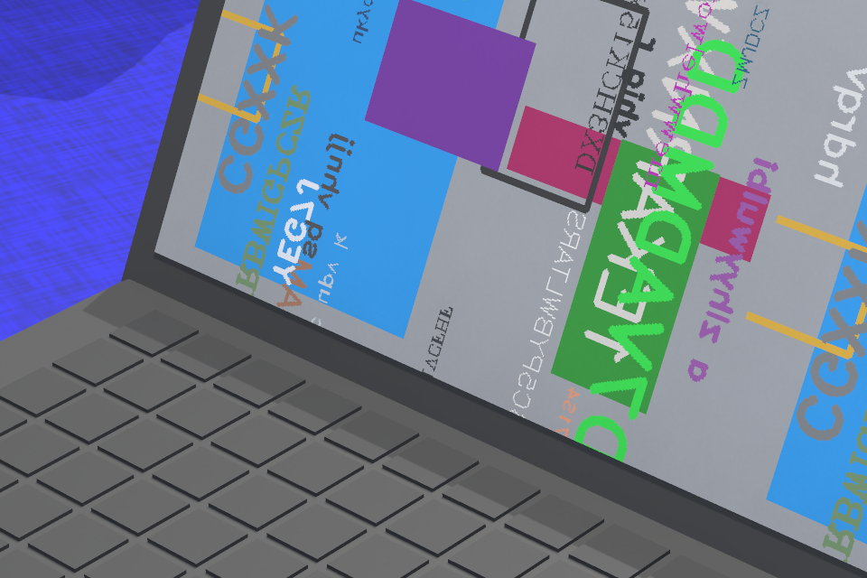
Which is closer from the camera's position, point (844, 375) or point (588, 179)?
point (844, 375)

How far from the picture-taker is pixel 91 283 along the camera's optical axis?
0.80m

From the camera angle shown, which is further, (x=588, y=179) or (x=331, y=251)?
(x=331, y=251)

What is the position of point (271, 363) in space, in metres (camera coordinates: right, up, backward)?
(-0.040, -0.019, -0.739)

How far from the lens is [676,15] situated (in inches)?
26.66

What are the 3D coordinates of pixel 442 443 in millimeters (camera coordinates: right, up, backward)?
(2, -37, -702)

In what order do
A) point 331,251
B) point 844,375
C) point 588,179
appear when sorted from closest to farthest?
point 844,375 < point 588,179 < point 331,251

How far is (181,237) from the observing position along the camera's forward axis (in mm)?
767

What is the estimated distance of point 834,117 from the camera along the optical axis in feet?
2.13

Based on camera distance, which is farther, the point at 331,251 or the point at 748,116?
the point at 331,251

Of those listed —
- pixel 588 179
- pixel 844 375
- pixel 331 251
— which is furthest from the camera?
pixel 331 251

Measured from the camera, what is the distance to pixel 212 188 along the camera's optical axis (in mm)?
762

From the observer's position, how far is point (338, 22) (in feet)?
2.43

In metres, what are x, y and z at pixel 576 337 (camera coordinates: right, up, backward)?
(0.033, -0.011, -0.689)

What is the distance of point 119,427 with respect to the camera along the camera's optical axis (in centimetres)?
71.3

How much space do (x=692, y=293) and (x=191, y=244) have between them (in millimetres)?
154

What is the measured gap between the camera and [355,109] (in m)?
0.73

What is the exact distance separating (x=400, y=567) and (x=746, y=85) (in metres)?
0.13

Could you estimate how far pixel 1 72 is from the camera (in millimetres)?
923

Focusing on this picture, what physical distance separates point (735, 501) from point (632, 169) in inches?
3.18

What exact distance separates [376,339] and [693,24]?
115 mm

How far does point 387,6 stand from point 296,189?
5.2cm

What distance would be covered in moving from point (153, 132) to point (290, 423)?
7.61 inches
